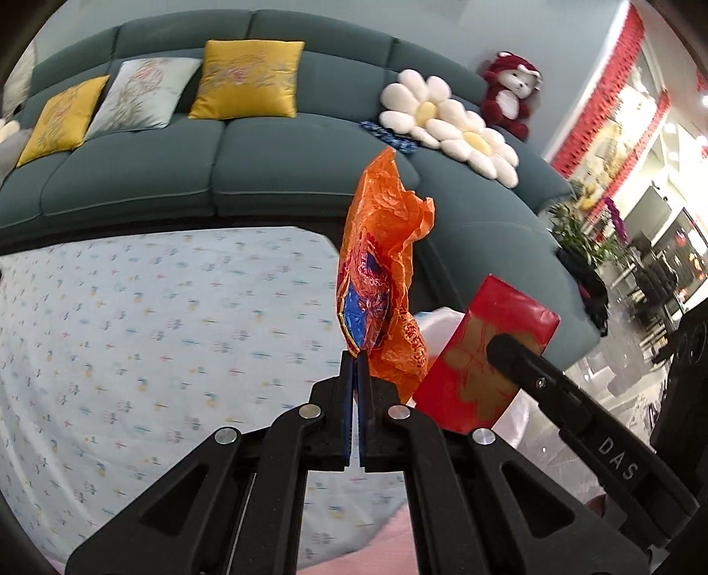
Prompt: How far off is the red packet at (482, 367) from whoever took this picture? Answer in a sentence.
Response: The depth of the red packet at (482, 367) is 13.6 centimetres.

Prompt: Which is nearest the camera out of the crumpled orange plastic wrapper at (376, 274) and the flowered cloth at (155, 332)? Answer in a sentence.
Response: Depth-wise, of the crumpled orange plastic wrapper at (376, 274) and the flowered cloth at (155, 332), the nearer is the crumpled orange plastic wrapper.

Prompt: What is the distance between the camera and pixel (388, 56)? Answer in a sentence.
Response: From the lens, pixel (388, 56) is about 100.7 centimetres away.

